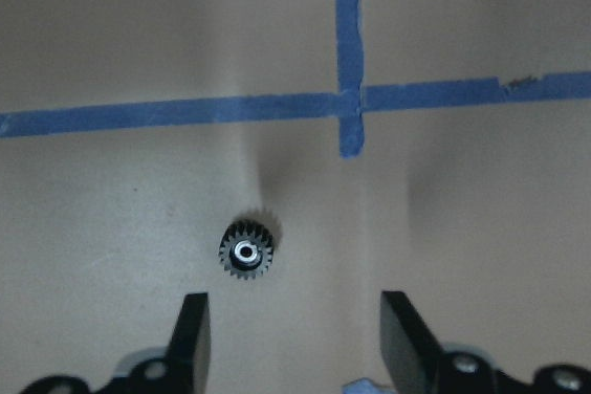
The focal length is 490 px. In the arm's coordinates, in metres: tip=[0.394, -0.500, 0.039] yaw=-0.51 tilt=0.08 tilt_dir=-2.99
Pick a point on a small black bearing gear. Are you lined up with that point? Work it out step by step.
Small black bearing gear: at (247, 242)
Where the gripper would land: (292, 264)
Offset right in the picture ≈ -0.018 m
Offset up in the picture ≈ 0.013 m
Picture right, in the arm's axes = (cos(yaw), sin(yaw)) = (cos(-0.51), sin(-0.51)) = (0.873, -0.488)
Picture up, in the arm's axes = (-sin(yaw), cos(yaw)) = (0.488, 0.873)
Move = offset right * picture right + offset up * picture up = -0.018 * (0.873, -0.488) + 0.013 * (0.488, 0.873) = (-0.009, 0.020) m
Target = tip + move = (0.394, -0.500) + (-0.009, 0.020) = (0.385, -0.480) m
Distance to move = sqrt((-0.009)^2 + 0.020^2) = 0.022 m
Lined up (within 0.02 m)? 0.022 >= 0.02, so no
